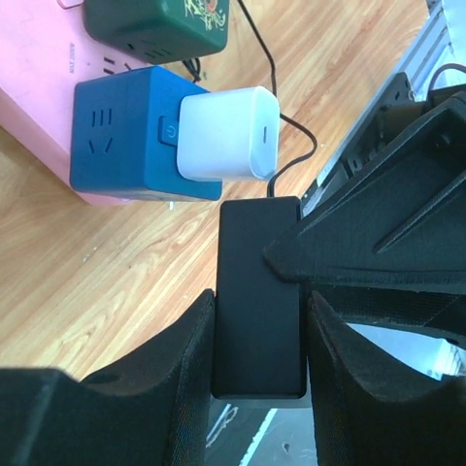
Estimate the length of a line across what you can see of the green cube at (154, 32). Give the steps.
Physical size ≈ 7.5 cm
Endpoints: (87, 32), (227, 32)
Size in the image = 227 - 87 = 140 px
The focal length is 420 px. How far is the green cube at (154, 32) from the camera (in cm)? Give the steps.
Distance = focal length × physical size / size in the image = 420 × 7.5 / 140 = 22.5 cm
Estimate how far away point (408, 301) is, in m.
0.175
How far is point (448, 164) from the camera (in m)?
0.143
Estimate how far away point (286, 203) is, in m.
0.148
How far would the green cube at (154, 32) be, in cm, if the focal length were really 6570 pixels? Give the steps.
Distance = focal length × physical size / size in the image = 6570 × 7.5 / 140 = 352.0 cm
